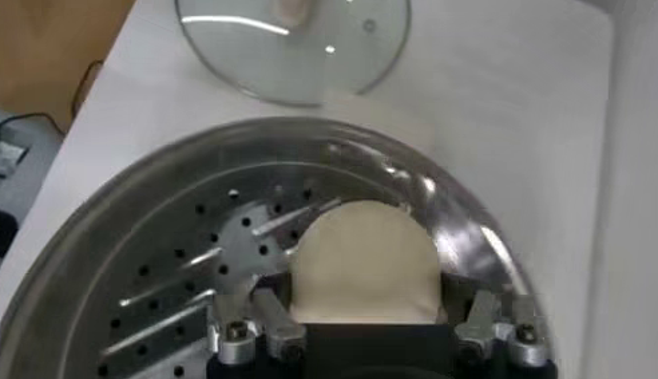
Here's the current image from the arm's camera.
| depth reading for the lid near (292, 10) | 49.6 cm |
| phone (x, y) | No phone in this image |
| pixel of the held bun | (364, 265) |
